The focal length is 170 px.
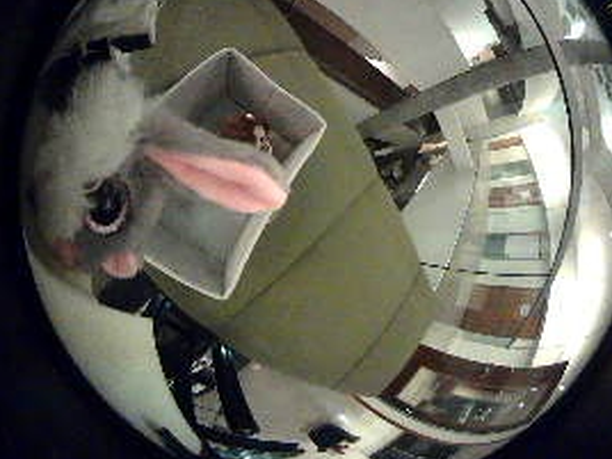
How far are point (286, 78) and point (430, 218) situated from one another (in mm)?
3910

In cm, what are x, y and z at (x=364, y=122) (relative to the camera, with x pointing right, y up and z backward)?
(174.4, 320.4, -428.2)

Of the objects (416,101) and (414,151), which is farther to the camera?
(414,151)

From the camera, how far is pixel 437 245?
258.5cm

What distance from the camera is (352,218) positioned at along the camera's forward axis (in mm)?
553

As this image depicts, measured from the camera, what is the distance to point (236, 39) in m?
0.288

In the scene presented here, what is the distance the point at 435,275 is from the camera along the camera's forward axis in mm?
2193

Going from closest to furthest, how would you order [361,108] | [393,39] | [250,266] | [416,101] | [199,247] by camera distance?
1. [199,247]
2. [250,266]
3. [393,39]
4. [416,101]
5. [361,108]

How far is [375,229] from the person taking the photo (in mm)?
609

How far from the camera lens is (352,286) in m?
0.580

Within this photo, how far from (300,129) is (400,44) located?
4.648 meters

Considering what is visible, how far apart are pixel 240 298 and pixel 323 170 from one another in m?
0.418

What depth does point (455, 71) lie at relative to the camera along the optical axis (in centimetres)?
177.9

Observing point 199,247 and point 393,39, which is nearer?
point 199,247

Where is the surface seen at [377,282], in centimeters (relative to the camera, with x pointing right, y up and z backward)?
(27.2, -21.6, -63.8)

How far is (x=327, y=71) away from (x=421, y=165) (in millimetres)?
4192

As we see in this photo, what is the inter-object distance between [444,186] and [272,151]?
4.944 meters

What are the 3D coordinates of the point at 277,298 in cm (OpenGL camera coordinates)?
(-7.9, -18.9, -46.9)

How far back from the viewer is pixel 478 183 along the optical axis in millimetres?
2845

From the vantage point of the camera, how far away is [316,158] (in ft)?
1.541

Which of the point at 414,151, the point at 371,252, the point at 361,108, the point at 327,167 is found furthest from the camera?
the point at 414,151

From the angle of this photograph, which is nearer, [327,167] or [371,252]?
[327,167]

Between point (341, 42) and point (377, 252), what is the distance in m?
5.488
